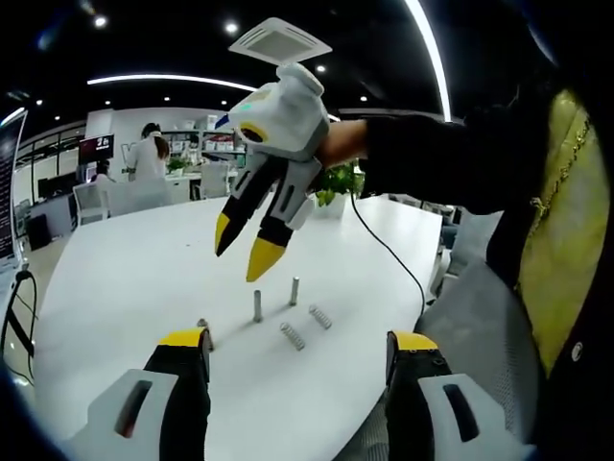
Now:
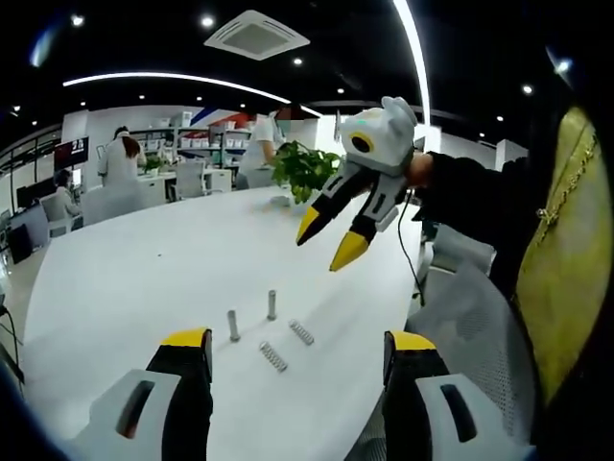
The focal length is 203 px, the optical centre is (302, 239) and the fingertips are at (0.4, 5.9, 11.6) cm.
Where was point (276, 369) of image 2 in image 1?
[296, 349]
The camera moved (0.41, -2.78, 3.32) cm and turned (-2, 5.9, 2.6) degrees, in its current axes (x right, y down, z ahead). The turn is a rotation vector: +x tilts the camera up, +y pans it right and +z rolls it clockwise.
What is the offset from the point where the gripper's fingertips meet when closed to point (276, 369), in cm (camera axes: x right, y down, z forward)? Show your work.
Same point in image 1: (296, 349)
Lens distortion: too large to triangulate
Depth by eye ~ 23.3 cm
Right of the camera ~ -3.5 cm
Down from the camera ~ 17.7 cm
From the fingertips = (right, down, depth) - fingertips = (-3.5, 17.7, 23.3) - (0.4, 5.9, 11.6) = (-3.9, 11.8, 11.7) cm
If I closed now, would that point be between the fingertips? no
